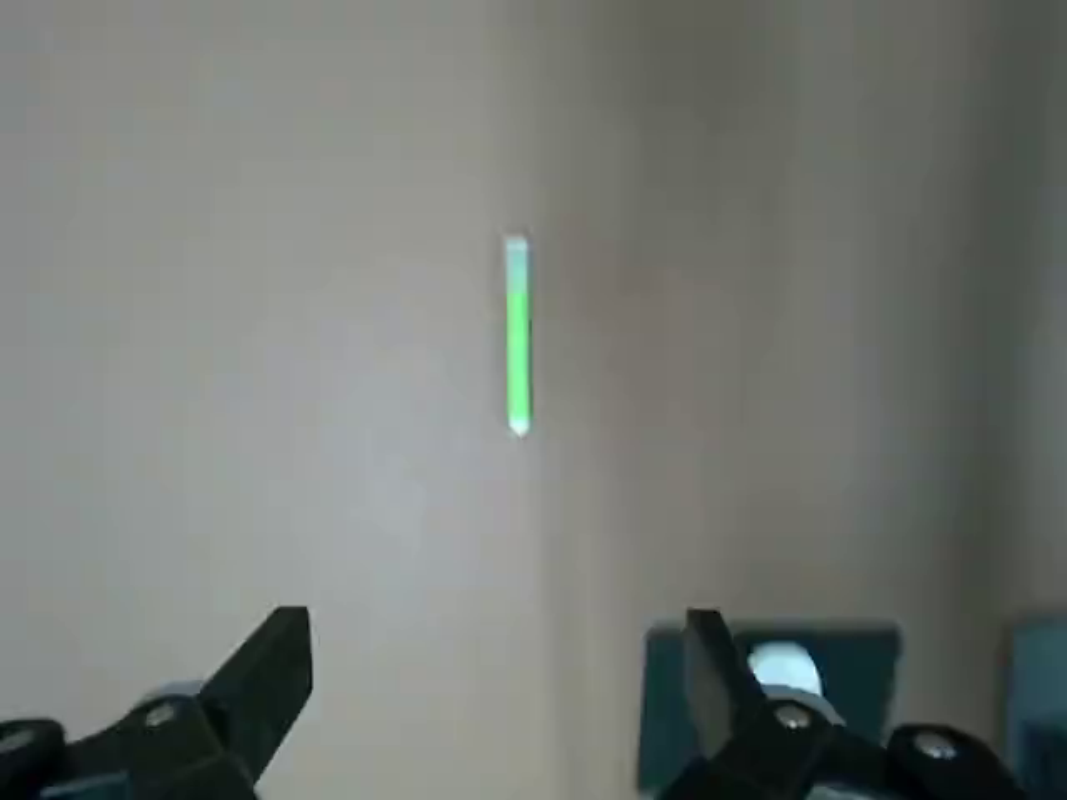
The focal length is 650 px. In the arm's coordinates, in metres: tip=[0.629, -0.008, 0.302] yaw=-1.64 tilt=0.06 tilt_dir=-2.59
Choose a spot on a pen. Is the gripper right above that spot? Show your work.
Pen: at (517, 335)
Going straight down, the gripper lands at: (515, 404)
Error right in the picture ~ 0.003 m
Error up in the picture ~ 0.048 m
Picture right, in the arm's axes = (cos(yaw), sin(yaw)) = (cos(-1.64), sin(-1.64)) = (-0.069, -0.998)
Picture up, in the arm's axes = (-sin(yaw), cos(yaw)) = (0.998, -0.069)
Move = error right * picture right + error up * picture up = 0.003 * (-0.069, -0.998) + 0.048 * (0.998, -0.069) = (0.048, -0.006) m
Target = tip + move = (0.629, -0.008) + (0.048, -0.006) = (0.677, -0.014) m
Distance to move = sqrt(0.048**2 + (-0.006)**2) = 0.048 m
Lined up (within 0.02 m)? 0.048 >= 0.02, so no
